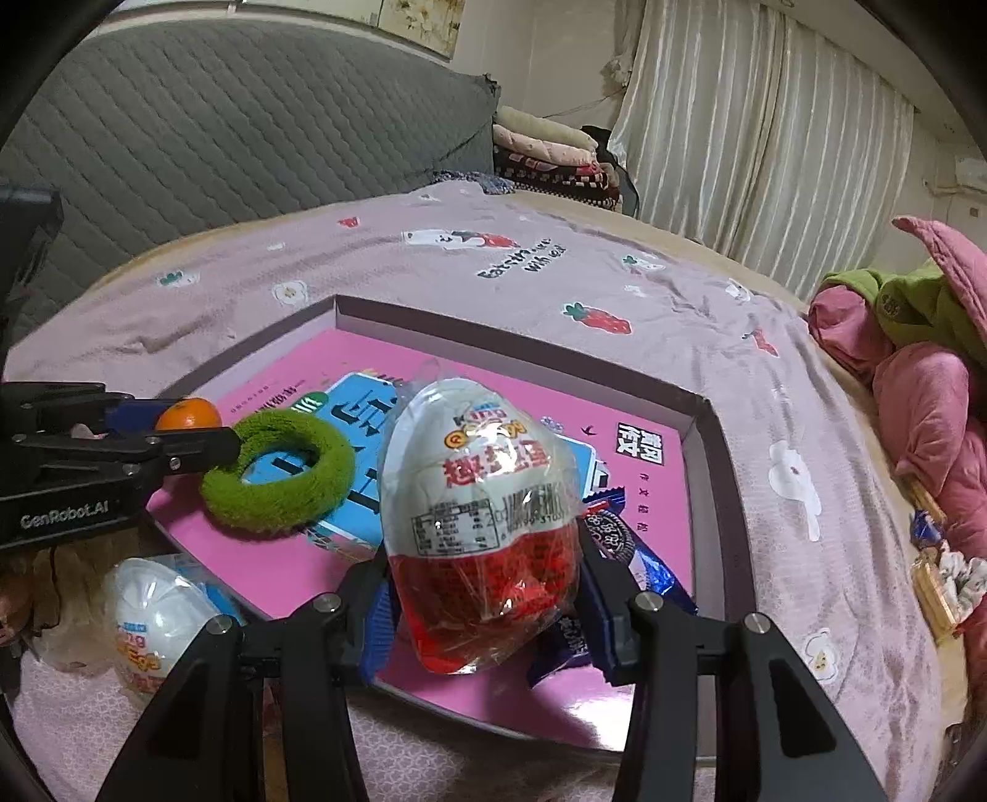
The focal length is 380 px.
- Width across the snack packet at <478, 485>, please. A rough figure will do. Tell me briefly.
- Looks like 5 cm.
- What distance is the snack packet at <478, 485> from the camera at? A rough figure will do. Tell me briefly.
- Somewhere near 8 cm.
